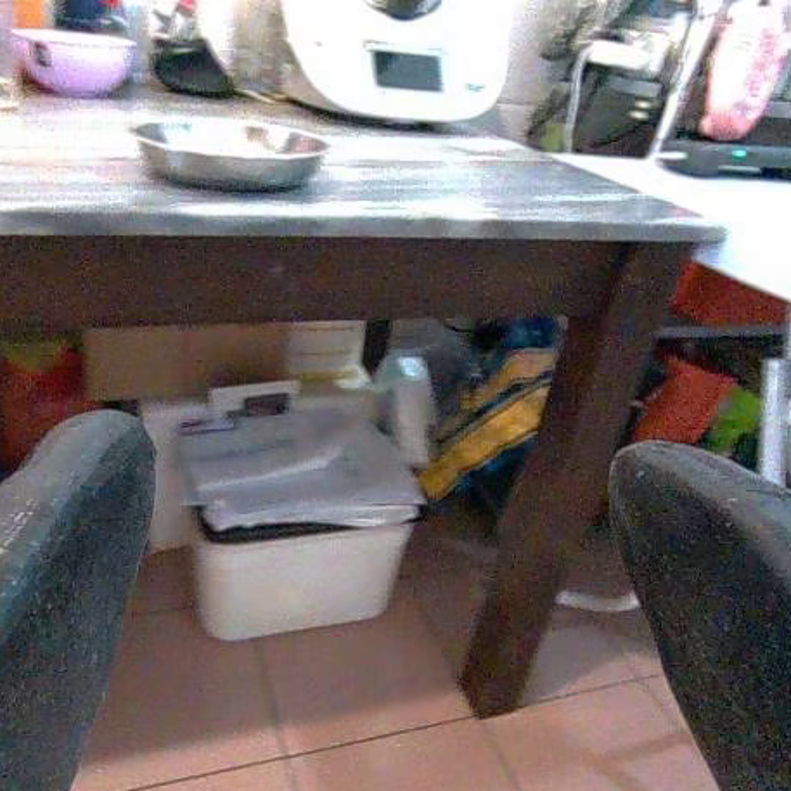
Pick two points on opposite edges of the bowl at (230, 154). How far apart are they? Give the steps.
Actual size ≈ 13.1 cm
Opposite edges: (142, 154), (324, 154)
Apparent size = 324 - 142 = 182 px
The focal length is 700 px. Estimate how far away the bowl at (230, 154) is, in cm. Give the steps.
Depth = focal length * actual size / apparent size = 700 * 13.1 / 182 = 50.4 cm
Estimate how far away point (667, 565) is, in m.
0.087
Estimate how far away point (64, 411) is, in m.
1.037
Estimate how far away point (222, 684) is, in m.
0.978
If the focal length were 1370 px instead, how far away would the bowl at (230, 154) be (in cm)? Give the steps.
Depth = focal length * actual size / apparent size = 1370 * 13.1 / 182 = 98.6 cm
